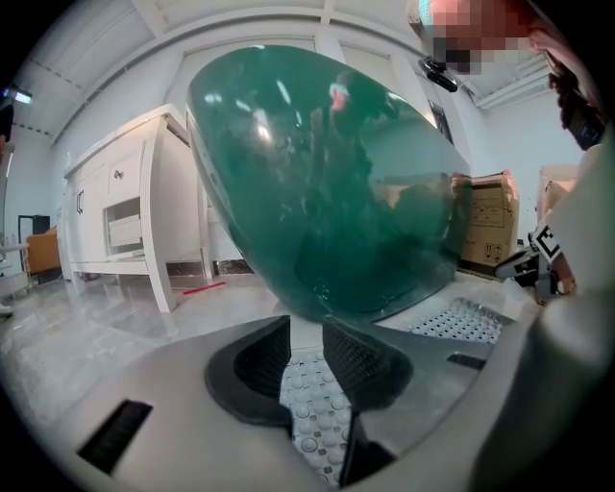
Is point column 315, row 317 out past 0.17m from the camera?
Yes.
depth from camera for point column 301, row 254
Approx. 0.31m.
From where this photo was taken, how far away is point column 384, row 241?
Approx. 0.29m.
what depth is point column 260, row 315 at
Approx. 0.46m.
